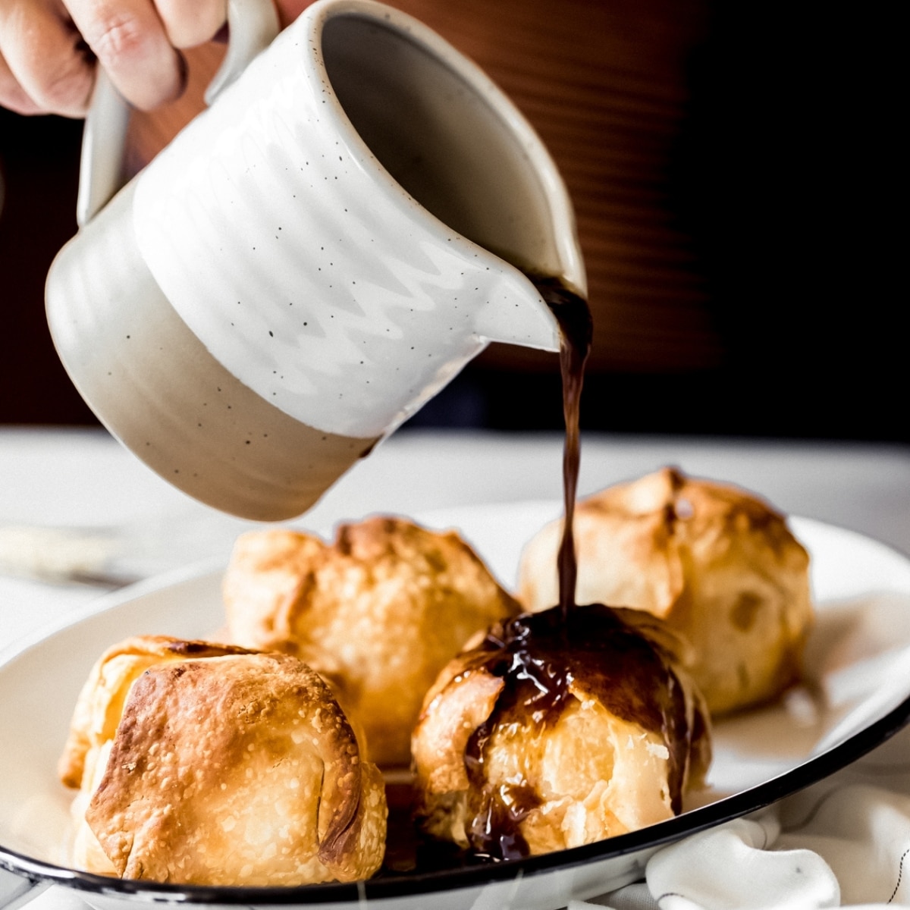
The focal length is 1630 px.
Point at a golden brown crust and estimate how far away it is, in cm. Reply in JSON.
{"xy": [233, 775], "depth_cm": 41.3}
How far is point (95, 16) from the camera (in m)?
0.461
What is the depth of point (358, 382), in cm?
45.4
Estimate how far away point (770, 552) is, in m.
0.566
